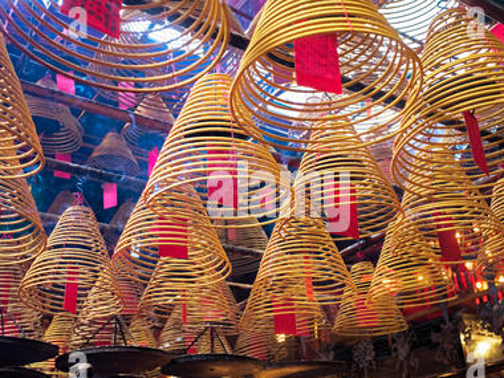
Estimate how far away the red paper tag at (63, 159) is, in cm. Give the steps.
Endpoints: (63, 153), (62, 178)
Actual span ~ 31.6 cm
Span in the image = sqrt((63 - 62)**2 + (178 - 153)**2) = 25 px
Focal length ~ 530 px
Distance from the camera = focal length * actual span / span in the image = 530 * 31.6 / 25 = 669.9 cm
